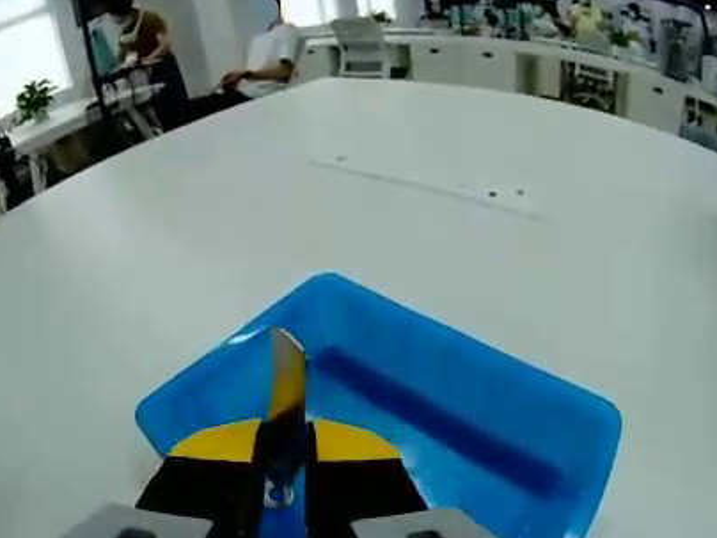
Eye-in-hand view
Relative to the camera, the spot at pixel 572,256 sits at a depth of 27.9 centimeters.
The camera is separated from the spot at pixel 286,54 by 172.7 centimeters.
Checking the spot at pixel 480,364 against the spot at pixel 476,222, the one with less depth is the spot at pixel 480,364.
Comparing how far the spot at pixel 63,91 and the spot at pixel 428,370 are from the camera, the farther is the spot at pixel 63,91.
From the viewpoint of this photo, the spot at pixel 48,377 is 19.0 centimeters away.
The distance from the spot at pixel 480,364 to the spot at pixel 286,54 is 200.6 centimeters.
